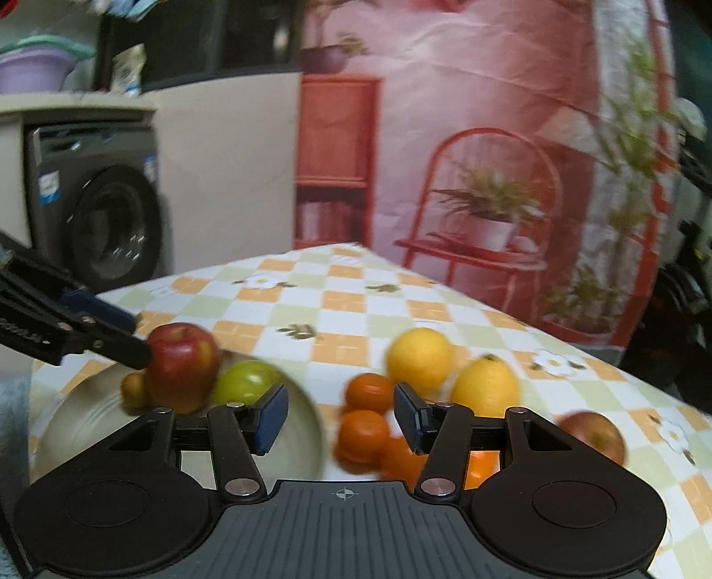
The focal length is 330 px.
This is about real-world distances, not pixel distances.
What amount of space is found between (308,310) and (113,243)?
1.063 m

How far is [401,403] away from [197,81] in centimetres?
141.4

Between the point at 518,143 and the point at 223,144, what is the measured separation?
962 millimetres

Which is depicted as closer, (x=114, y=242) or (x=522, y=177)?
(x=522, y=177)

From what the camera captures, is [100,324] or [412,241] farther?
[412,241]

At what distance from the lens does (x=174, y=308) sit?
1.164ft

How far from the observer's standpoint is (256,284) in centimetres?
44.1

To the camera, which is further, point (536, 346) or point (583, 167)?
point (583, 167)

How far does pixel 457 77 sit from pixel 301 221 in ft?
1.835

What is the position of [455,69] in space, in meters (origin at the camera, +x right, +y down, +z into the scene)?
(0.254, -0.556, 0.681)

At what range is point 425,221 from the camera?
33.06 inches

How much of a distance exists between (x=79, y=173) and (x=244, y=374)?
3.106 feet

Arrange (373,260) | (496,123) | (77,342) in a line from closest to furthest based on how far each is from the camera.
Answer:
1. (77,342)
2. (373,260)
3. (496,123)

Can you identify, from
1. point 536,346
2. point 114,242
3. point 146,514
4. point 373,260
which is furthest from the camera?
point 114,242

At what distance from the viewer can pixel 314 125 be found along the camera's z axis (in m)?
0.757

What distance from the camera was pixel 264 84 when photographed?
0.978 meters

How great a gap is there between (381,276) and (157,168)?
1.096 meters

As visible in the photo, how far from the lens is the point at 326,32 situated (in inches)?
25.96

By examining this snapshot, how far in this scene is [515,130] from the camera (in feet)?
2.382

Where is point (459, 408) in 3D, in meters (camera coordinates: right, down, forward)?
(0.033, 0.036, 0.095)

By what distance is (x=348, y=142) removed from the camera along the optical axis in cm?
77.1

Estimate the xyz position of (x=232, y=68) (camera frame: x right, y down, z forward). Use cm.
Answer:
(-47.9, -89.8, 105.9)

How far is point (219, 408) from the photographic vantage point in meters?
0.092
